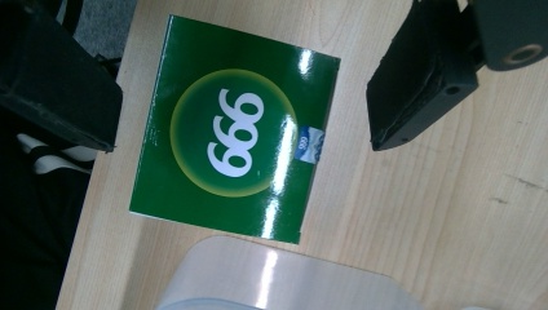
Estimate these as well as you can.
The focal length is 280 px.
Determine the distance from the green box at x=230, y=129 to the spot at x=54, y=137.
approximately 30.0 cm
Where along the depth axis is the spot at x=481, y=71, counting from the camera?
approximately 20.8 cm
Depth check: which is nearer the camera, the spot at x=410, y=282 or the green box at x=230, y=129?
the green box at x=230, y=129
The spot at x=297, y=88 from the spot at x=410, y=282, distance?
approximately 18.2 cm
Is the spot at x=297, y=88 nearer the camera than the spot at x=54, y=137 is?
yes
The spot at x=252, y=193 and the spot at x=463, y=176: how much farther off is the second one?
approximately 9.1 cm
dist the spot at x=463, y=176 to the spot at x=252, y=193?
approximately 17.8 cm
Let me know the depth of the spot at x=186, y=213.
approximately 12.0 cm
